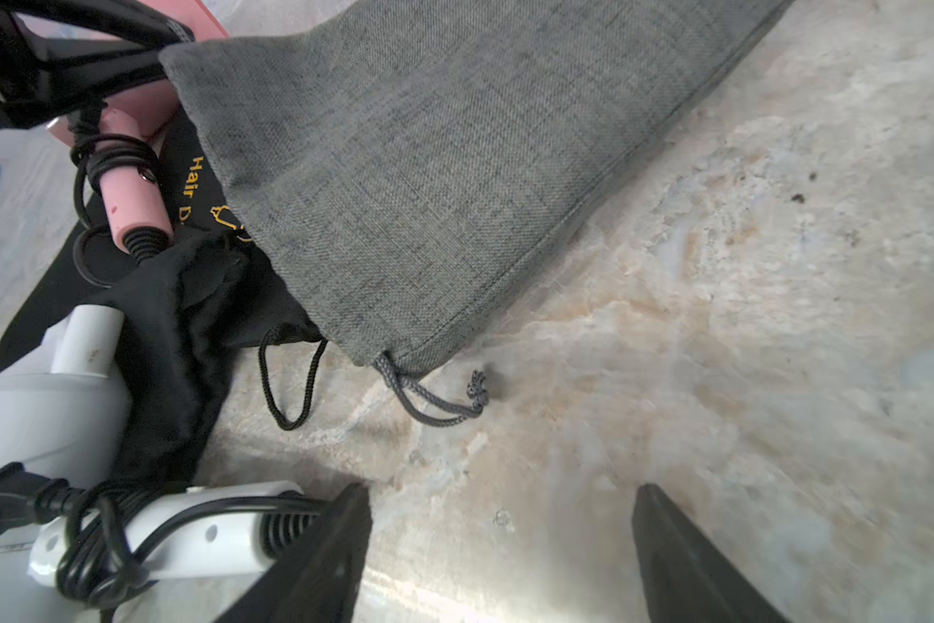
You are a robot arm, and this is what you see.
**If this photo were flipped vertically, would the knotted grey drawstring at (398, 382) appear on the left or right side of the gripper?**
left

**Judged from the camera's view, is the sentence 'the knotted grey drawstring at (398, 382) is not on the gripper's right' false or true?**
true

